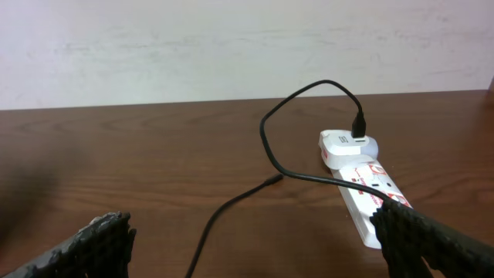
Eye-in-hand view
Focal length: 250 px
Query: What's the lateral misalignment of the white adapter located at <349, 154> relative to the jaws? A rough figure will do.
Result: About 14 cm to the right, I think.
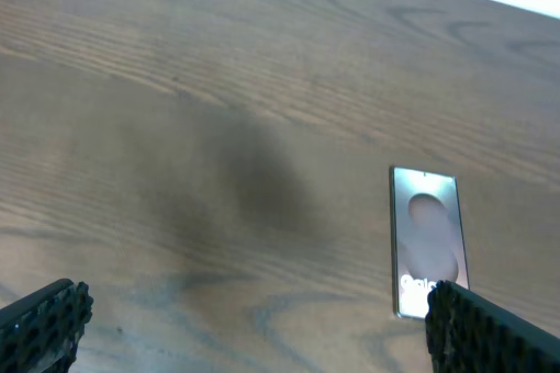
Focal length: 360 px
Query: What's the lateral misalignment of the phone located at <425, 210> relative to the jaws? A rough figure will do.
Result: About 18 cm to the right, I think.
